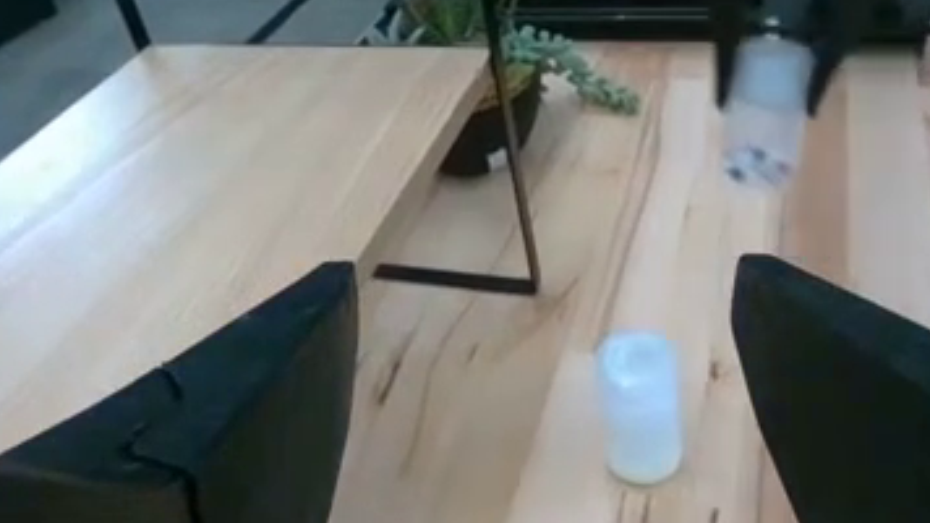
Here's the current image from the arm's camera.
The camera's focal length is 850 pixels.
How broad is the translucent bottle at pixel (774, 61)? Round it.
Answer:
3 cm
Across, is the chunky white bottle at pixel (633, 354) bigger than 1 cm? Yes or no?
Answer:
yes
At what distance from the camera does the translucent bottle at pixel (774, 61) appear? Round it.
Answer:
35 cm
